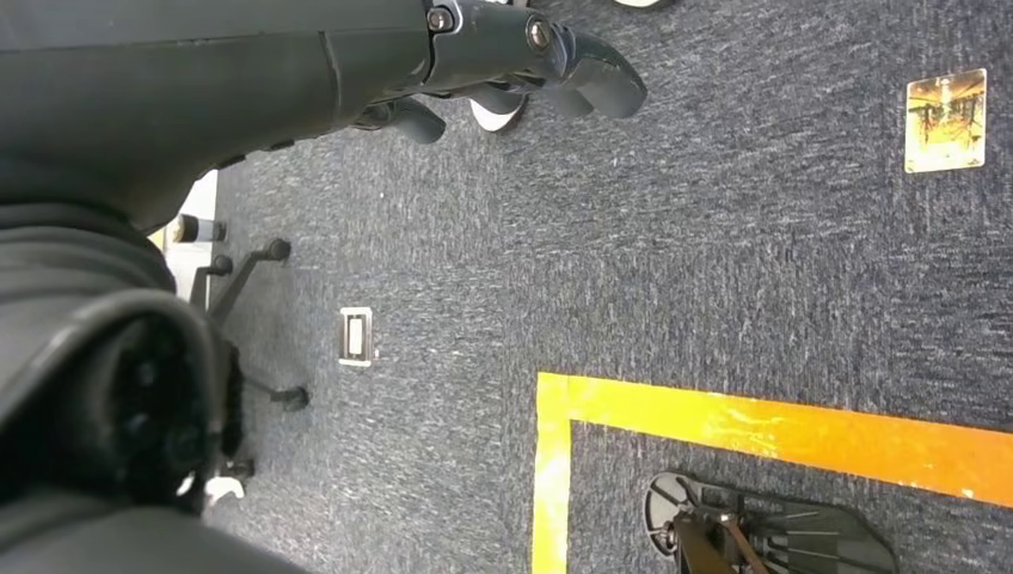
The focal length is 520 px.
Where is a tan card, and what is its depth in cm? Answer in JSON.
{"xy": [944, 146], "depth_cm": 43.2}
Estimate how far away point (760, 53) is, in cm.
53.1
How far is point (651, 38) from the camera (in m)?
0.61
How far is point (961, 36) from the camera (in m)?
0.43
